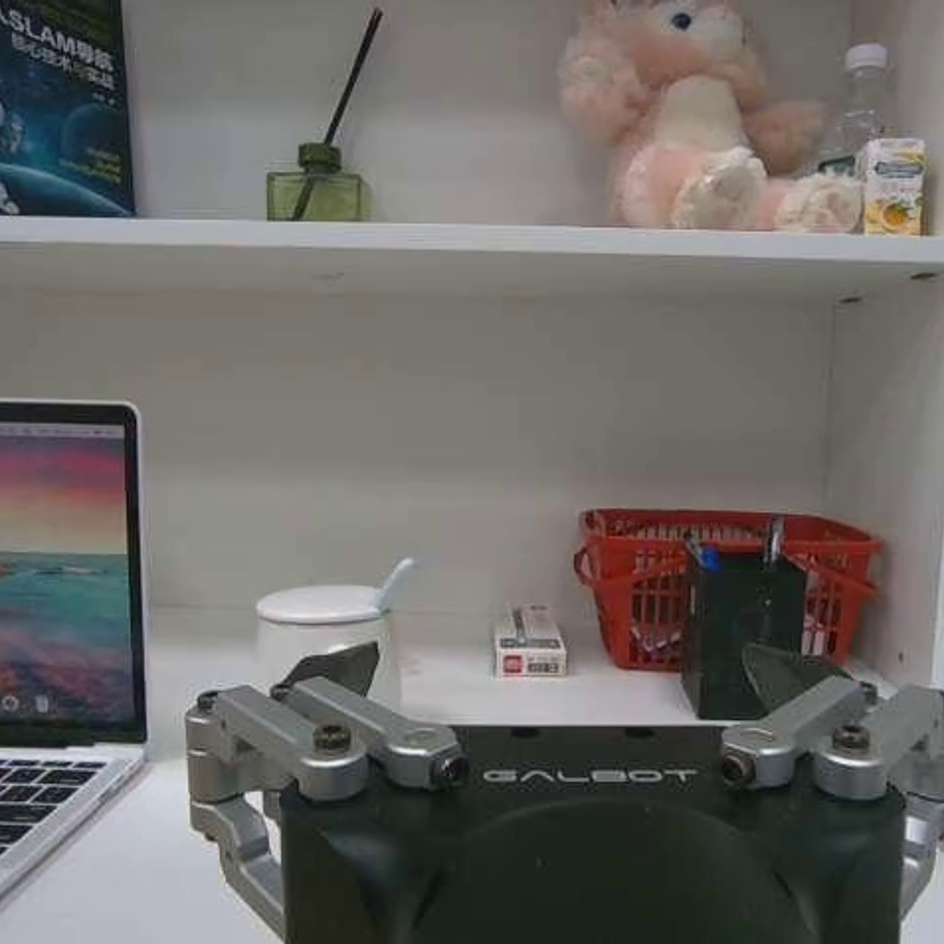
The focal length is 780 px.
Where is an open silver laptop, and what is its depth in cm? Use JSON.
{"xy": [10, 592], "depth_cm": 44.5}
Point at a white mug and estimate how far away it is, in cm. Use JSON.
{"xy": [327, 622], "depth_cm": 44.3}
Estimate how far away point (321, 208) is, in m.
0.729
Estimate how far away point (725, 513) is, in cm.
77.7
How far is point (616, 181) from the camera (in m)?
0.639
